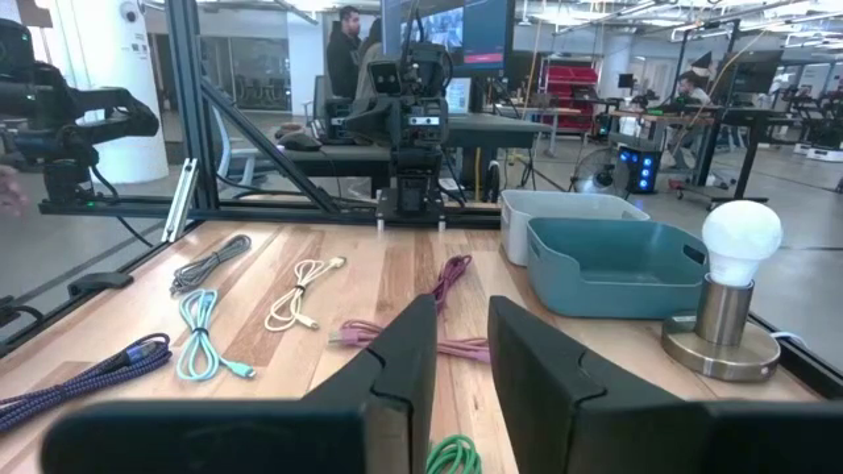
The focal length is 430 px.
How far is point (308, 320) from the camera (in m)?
0.443
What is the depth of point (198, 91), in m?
0.672
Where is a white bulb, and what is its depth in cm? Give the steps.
Position in the image: (742, 228)
Opposite edges: (710, 272), (764, 206)
Apparent size = sqrt((764 - 710)^2 + (272 - 206)^2) = 85 px
Actual size ≈ 7.1 cm
Depth = focal length * actual size / apparent size = 430 * 7.1 / 85 = 35.9 cm
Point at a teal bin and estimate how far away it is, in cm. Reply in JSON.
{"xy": [615, 269], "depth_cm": 58.6}
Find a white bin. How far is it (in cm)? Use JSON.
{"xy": [555, 202], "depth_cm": 70.5}
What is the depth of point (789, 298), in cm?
253.1
